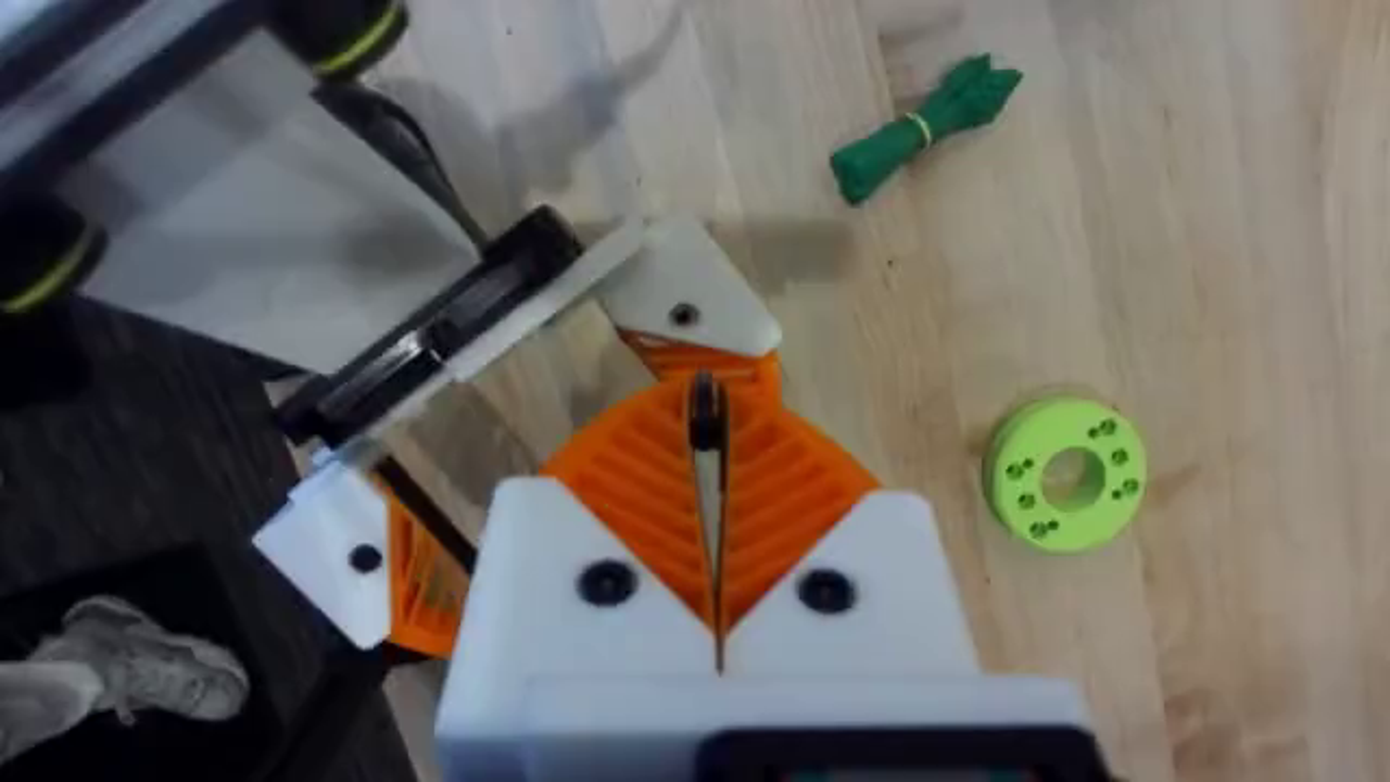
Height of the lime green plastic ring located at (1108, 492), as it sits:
2.1 cm
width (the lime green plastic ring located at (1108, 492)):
9.1 cm
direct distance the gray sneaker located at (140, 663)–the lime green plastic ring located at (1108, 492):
148.2 cm
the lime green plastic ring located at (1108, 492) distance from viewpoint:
44.5 cm
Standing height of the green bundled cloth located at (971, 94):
2.8 cm
